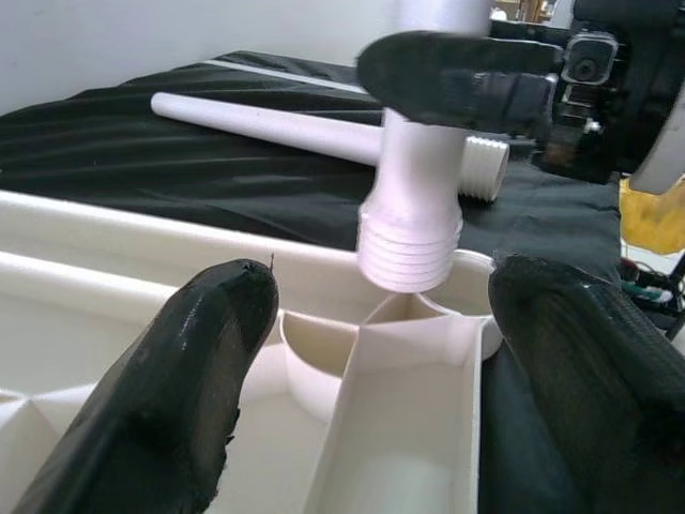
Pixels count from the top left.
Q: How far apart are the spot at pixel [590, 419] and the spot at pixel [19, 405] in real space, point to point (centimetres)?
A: 22.1 centimetres.
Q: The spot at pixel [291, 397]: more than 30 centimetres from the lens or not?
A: No.
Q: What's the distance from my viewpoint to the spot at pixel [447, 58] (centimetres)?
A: 11.7 centimetres.
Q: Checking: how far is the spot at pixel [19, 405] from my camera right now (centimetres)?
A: 18.8 centimetres.
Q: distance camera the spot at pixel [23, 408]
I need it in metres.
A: 0.187 metres.
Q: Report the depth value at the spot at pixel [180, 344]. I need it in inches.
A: 2.5 inches.
